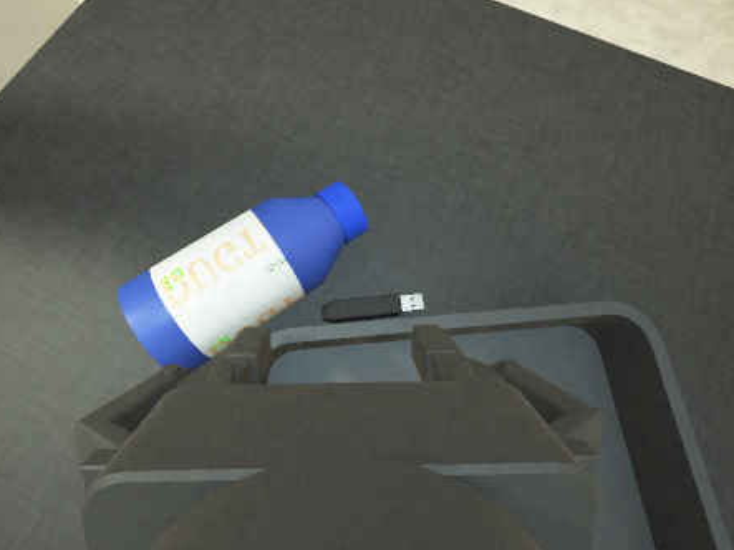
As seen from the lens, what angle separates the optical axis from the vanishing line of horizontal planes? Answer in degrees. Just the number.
74
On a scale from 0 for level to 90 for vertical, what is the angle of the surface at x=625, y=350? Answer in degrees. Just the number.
90
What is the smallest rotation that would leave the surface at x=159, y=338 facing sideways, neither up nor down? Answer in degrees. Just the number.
62
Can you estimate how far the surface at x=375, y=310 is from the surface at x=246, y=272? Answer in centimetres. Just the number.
6.9
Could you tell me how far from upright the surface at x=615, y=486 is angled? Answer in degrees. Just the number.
90
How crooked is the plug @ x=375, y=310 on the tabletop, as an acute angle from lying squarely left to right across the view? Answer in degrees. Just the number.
7
